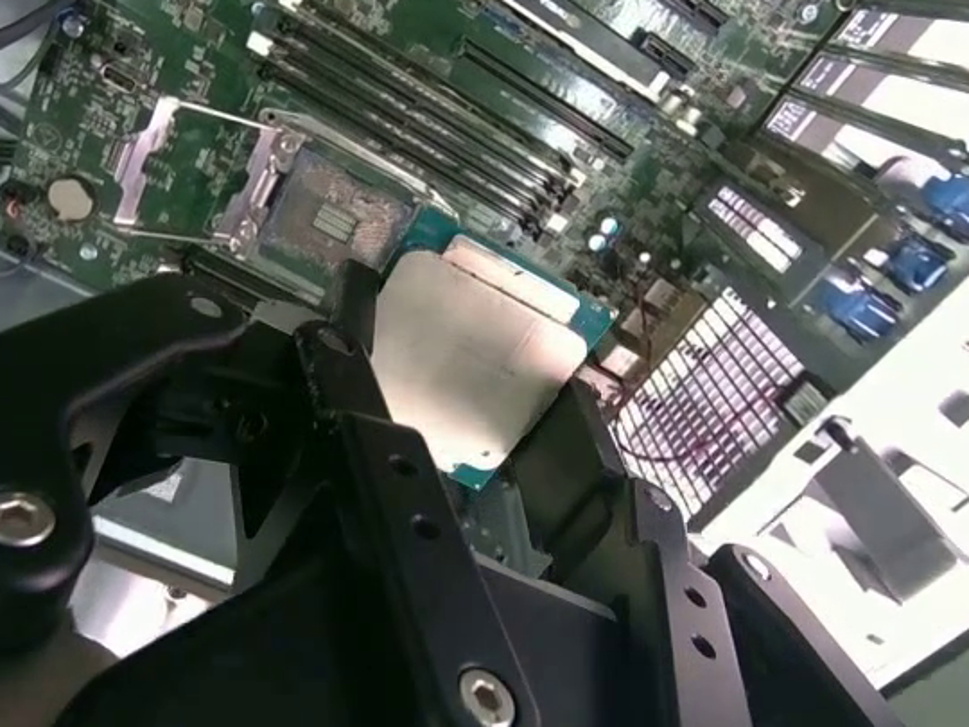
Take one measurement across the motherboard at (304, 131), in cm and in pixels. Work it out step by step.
Real size ≈ 32.8 cm
Edge pixels: (24, 131), (747, 131)
Size in the image = 747 − 24 = 723 px
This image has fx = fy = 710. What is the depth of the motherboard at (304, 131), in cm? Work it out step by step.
Distance from the camera = focal length × real size / size in the image = 710 × 32.8 / 723 = 32.2 cm
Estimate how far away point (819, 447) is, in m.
0.23
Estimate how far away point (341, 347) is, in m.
0.12
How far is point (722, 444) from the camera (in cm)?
26.8
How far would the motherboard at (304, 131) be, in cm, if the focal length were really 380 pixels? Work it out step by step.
Distance from the camera = focal length × real size / size in the image = 380 × 32.8 / 723 = 17.2 cm
